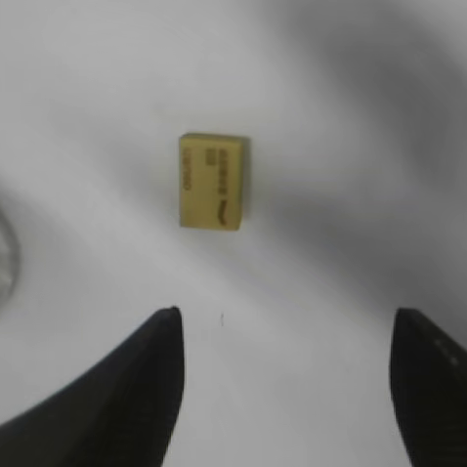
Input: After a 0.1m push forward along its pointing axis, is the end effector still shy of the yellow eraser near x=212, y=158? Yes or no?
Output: no
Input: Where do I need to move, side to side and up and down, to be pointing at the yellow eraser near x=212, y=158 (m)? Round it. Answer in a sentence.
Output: Jog 0.02m left and 0.03m up.
